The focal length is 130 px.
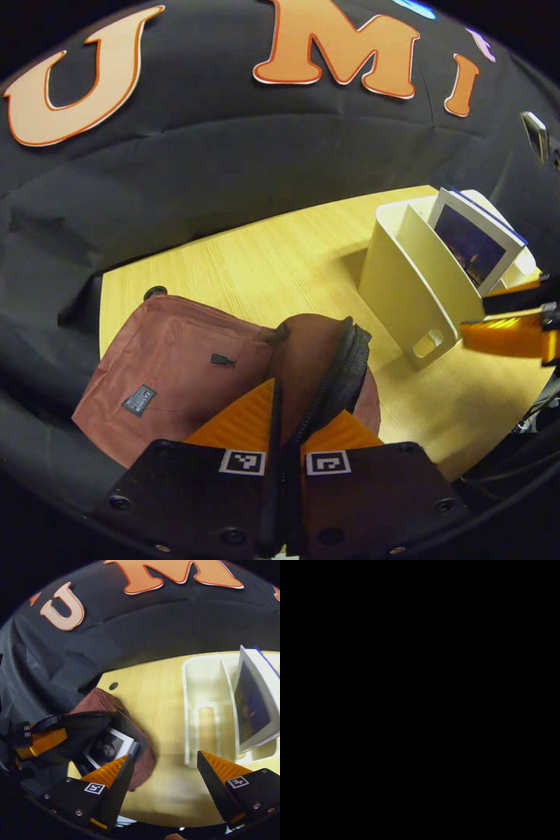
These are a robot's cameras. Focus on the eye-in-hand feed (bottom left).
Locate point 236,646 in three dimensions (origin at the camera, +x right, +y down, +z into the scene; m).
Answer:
(0.389, -0.265, 0.355)

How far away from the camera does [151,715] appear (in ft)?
1.34

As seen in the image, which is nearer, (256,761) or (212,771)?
(212,771)

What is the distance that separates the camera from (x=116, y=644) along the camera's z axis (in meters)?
0.49

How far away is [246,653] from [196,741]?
0.27 m

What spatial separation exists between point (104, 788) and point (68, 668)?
0.69 meters

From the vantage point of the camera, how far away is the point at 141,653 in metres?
0.53

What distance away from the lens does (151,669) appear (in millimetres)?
561

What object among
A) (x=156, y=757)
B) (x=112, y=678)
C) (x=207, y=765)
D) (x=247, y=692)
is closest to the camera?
(x=207, y=765)

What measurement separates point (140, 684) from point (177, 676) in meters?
0.16

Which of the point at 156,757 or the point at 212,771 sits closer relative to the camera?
the point at 212,771

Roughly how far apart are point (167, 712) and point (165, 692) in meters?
0.09

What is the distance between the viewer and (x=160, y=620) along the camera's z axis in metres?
0.34

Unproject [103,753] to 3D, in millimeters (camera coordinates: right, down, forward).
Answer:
(-116, 180, 335)

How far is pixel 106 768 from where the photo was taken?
0.10 m

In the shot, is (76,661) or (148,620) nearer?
(148,620)

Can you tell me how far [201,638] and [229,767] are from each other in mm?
482

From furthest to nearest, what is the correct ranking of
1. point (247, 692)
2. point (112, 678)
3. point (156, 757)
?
point (112, 678)
point (156, 757)
point (247, 692)

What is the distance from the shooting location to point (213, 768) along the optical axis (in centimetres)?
8.1

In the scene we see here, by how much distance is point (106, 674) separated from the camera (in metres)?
0.71

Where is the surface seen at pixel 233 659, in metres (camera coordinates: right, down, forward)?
(0.186, -0.100, 0.189)

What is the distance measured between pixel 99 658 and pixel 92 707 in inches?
12.90

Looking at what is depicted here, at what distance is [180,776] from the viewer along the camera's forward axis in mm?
254
